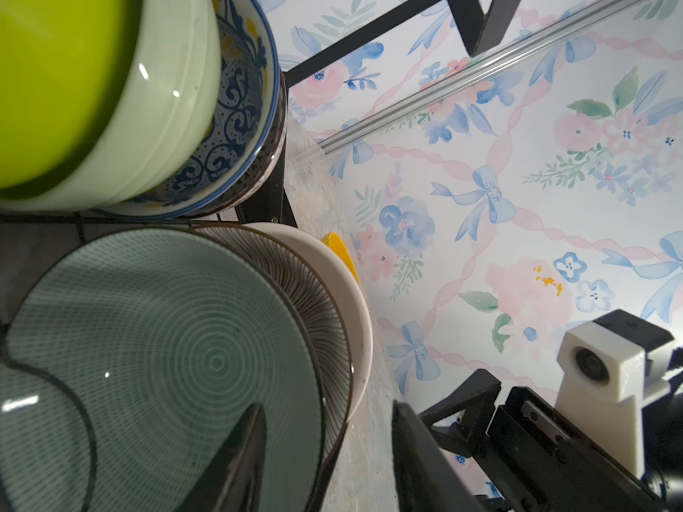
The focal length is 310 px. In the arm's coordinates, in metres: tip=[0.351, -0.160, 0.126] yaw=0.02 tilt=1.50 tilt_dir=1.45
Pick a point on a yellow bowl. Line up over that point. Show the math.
Yellow bowl: at (16, 40)
Where the gripper would land: (318, 418)
Error right in the image ≈ -0.108 m
Error up in the image ≈ 0.021 m
Image right, in the arm's axes = (cos(yaw), sin(yaw)) = (cos(0.02), sin(0.02)) = (1.000, 0.020)
Image up, in the arm's axes = (-sin(yaw), cos(yaw)) = (-0.020, 1.000)
Move = error right × image right + error up × image up = -0.108 × (1.000, 0.020) + 0.021 × (-0.020, 1.000) = (-0.108, 0.019) m
New position = tip + move = (0.351, -0.160) + (-0.108, 0.019) = (0.243, -0.141) m
Length of the move = √((-0.108)² + 0.019²) = 0.110 m
Lined up before the move (within 0.02 m)? 0.110 ≥ 0.02, so no
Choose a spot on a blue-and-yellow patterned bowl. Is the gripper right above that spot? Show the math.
Blue-and-yellow patterned bowl: at (252, 48)
Where the gripper would land: (318, 418)
Error right in the image ≈ -0.087 m
Error up in the image ≈ 0.120 m
Image right, in the arm's axes = (cos(yaw), sin(yaw)) = (cos(0.02), sin(0.02)) = (1.000, 0.020)
Image up, in the arm's axes = (-sin(yaw), cos(yaw)) = (-0.020, 1.000)
Move = error right × image right + error up × image up = -0.087 × (1.000, 0.020) + 0.120 × (-0.020, 1.000) = (-0.089, 0.118) m
New position = tip + move = (0.351, -0.160) + (-0.089, 0.118) = (0.262, -0.042) m
Length of the move = √((-0.089)² + 0.118²) = 0.148 m
Lined up (within 0.02 m)? 0.148 ≥ 0.02, so no
